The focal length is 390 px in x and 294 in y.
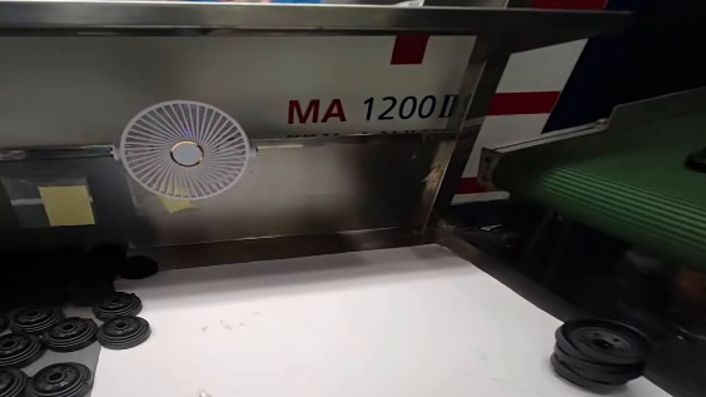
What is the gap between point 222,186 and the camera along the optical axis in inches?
19.44

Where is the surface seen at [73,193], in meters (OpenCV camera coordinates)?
(-0.424, -0.019, 0.533)

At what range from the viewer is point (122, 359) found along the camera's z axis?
0.356 meters

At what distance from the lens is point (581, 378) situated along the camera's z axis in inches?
16.62

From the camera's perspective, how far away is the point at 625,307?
1013 millimetres

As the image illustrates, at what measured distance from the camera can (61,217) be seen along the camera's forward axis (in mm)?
538

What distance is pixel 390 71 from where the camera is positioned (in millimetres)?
737

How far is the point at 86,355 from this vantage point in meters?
0.349

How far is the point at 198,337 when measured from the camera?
0.413m

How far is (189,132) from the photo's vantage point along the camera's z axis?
438mm
